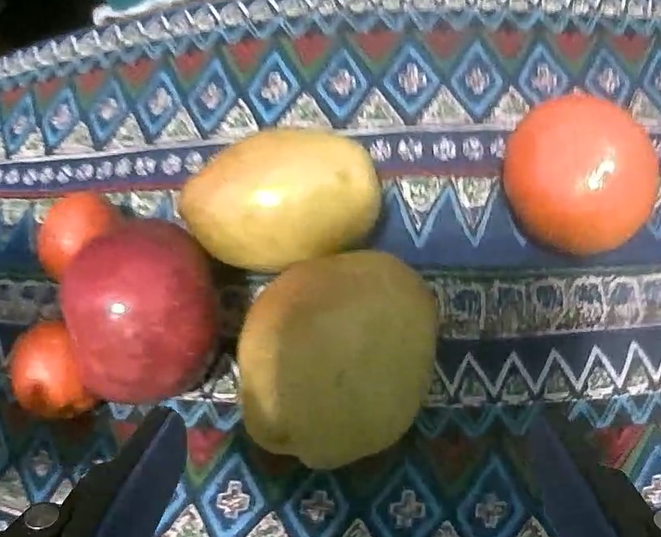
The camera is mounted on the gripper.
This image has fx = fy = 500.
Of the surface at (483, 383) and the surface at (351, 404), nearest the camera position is the surface at (351, 404).
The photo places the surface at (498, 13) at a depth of 24 cm.
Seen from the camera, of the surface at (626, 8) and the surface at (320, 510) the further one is the surface at (626, 8).
